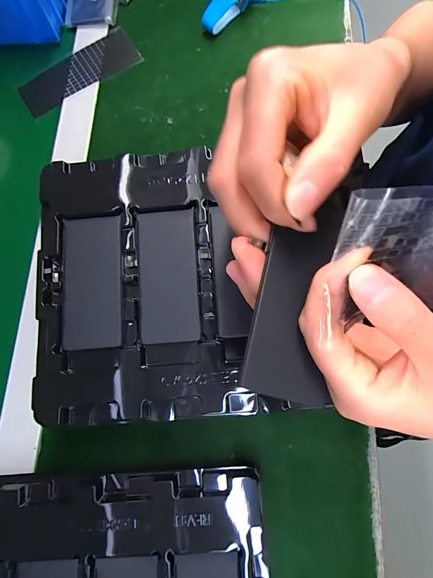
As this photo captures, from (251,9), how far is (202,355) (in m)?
0.427

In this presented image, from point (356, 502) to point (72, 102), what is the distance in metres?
0.500

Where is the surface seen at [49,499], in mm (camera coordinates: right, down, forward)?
(-135, 170, 256)

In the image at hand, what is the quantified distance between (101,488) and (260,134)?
11.04 inches

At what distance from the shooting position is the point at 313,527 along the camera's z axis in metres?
0.262

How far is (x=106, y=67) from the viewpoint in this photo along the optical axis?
1.254 feet

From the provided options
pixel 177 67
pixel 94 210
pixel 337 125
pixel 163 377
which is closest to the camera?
pixel 337 125

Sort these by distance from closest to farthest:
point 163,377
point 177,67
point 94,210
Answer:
point 163,377 < point 94,210 < point 177,67

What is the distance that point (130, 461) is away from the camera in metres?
0.274

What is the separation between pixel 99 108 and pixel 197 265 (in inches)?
9.89

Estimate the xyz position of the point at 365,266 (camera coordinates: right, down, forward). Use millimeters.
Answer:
(62, -9, 130)

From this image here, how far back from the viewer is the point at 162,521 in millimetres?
247

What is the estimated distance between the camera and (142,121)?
0.362 m

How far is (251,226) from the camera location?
0.523 feet

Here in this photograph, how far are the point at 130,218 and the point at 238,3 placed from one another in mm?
313

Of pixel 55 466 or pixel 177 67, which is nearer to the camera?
pixel 55 466

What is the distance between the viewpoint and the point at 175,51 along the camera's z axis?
384 millimetres

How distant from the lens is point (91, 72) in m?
0.381

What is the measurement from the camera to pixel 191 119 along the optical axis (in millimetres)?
361

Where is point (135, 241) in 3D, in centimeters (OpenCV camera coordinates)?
(-6.8, -4.0, 26.4)

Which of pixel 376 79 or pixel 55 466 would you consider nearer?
pixel 376 79

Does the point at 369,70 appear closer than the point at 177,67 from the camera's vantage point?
Yes

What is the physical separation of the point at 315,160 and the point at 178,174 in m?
0.159
